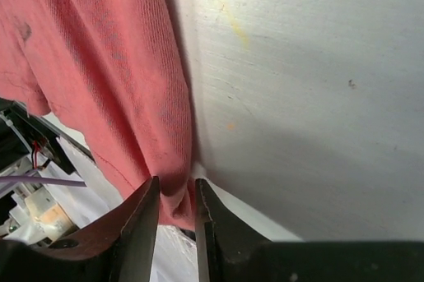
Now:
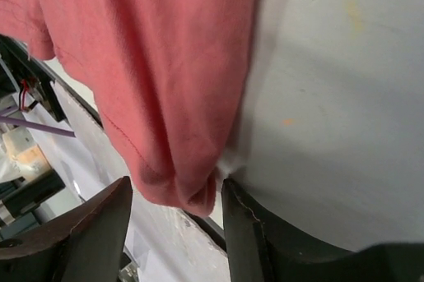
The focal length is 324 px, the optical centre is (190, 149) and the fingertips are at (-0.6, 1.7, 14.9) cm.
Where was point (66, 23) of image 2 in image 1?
[53, 80]
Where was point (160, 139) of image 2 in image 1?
[139, 163]
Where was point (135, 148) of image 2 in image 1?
[123, 176]
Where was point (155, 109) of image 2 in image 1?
[130, 138]
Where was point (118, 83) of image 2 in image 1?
[99, 122]
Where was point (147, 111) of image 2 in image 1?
[125, 141]
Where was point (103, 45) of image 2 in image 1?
[81, 92]
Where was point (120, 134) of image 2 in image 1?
[109, 166]
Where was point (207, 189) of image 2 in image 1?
[190, 202]
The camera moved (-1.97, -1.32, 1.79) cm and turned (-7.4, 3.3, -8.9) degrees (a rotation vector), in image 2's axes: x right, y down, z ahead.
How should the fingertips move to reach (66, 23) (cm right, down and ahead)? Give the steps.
Same point in image 1: (53, 80)
Lens distortion: small
Without the rotation = (53, 80) rotated by (7.4, -3.3, 8.9) degrees = (41, 9)
Disparity in x = 41 - 66 = -25 px
Pixels from centre = 41 - 190 = -149 px
Depth = (focal length * move right - pixels from centre * move ahead) / disparity = (324 * (-1.97) - (-149) * 1.79) / (-25) = (-638.28 - (-266.71)) / (-25) = -371.57 / (-25) = 14.9 cm
Right of the camera = (x - centre x) * depth / focal length = (66 - 190) * 14.9 / 324 = -5.7 cm
Down from the camera = (y - centre y) * depth / focal length = (23 - 149) * 14.9 / 324 = -5.8 cm
From the fingertips = (right, down, depth) - fingertips = (-5.7, -5.8, 14.9) - (-0.6, 1.7, 14.9) = (-5.1, -7.5, 0.0) cm
Would closing now pinch that exact spot? no
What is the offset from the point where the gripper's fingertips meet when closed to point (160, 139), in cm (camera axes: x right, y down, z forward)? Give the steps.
Same point in image 1: (139, 163)
Lens distortion: small
Without the rotation = (139, 163) rotated by (7.4, -3.3, 8.9) degrees = (121, 111)
Disparity in x = 121 - 160 = -39 px
Pixels from centre = 121 - 190 = -69 px
Depth = (focal length * move right - pixels from centre * move ahead) / disparity = (324 * (-1.97) - (-69) * 1.79) / (-39) = (-638.28 - (-123.51)) / (-39) = -514.77 / (-39) = 13.2 cm
Right of the camera = (x - centre x) * depth / focal length = (160 - 190) * 13.2 / 324 = -1.2 cm
Down from the camera = (y - centre y) * depth / focal length = (139 - 149) * 13.2 / 324 = -0.4 cm
From the fingertips = (right, down, depth) - fingertips = (-1.2, -0.4, 13.2) - (-0.6, 1.7, 14.9) = (-0.6, -2.1, -1.7) cm
Would closing now pinch that exact spot? no
